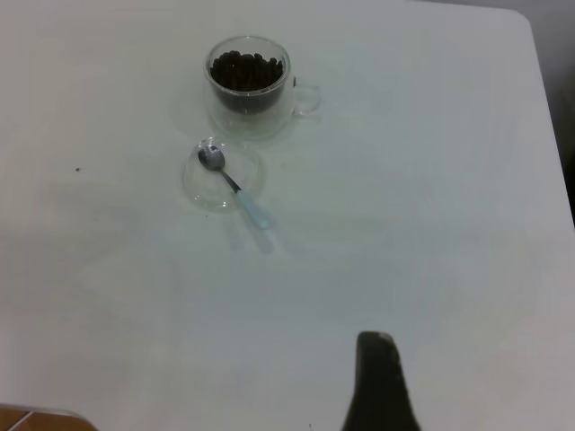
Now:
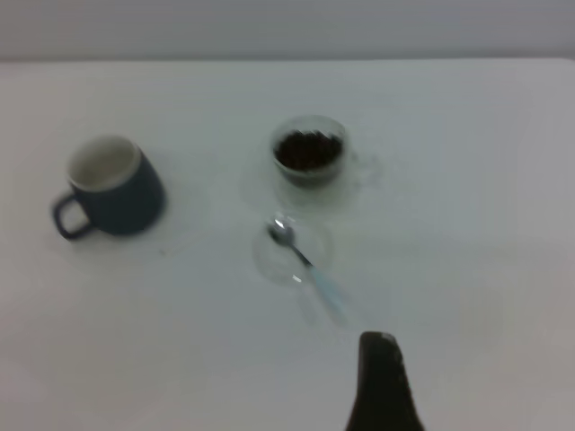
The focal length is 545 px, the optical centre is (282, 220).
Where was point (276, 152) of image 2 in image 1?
[211, 69]
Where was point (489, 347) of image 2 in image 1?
[411, 280]
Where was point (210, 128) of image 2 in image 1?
[142, 43]
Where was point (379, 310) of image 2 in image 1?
[307, 239]
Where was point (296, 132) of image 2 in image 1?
[233, 51]
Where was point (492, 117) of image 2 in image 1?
[434, 59]
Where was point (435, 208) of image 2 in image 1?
[371, 144]
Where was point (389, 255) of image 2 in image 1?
[321, 187]
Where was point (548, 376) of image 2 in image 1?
[466, 310]
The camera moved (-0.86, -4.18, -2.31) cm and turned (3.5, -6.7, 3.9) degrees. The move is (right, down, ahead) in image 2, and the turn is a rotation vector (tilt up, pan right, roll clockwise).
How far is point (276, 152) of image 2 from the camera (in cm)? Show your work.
Same point in image 1: (211, 69)
Lens distortion: small
Without the rotation = (211, 69) rotated by (-3.5, 6.7, -3.9) degrees = (267, 108)
Disparity in y = 108 - 152 = -44 px
Pixels from centre = 108 - 220 = -112 px
Depth = (focal length × move down - pixels from centre × move ahead) / disparity = (545 × (-4.18) - (-112) × (-2.31)) / (-44) = (-2278.1 - 258.72) / (-44) = -2536.82 / (-44) = 57.7 cm
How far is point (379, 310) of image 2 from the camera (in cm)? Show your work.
Same point in image 1: (307, 239)
Lens distortion: small
Without the rotation = (307, 239) rotated by (-3.5, 6.7, -3.9) degrees = (374, 269)
Disparity in y = 269 - 310 = -41 px
Pixels from centre = 269 - 220 = 49 px
Depth = (focal length × move down - pixels from centre × move ahead) / disparity = (545 × (-4.18) - 49 × (-2.31)) / (-41) = (-2278.1 - (-113.19)) / (-41) = -2164.91 / (-41) = 52.8 cm
